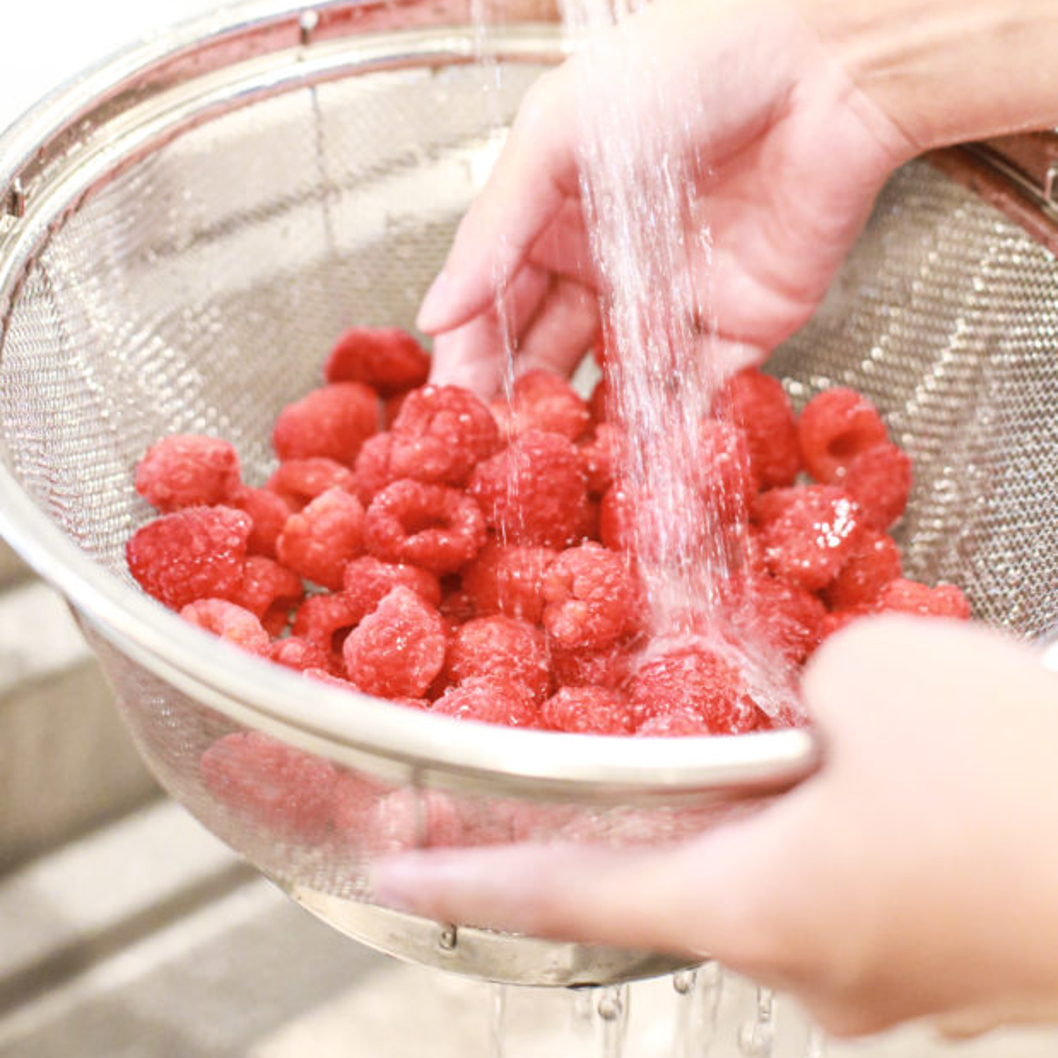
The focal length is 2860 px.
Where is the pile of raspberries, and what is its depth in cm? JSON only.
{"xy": [527, 546], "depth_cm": 65.9}
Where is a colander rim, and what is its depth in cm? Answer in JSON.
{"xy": [192, 645], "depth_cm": 49.3}
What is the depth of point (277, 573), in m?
0.648
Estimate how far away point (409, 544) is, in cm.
64.6
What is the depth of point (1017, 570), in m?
0.648
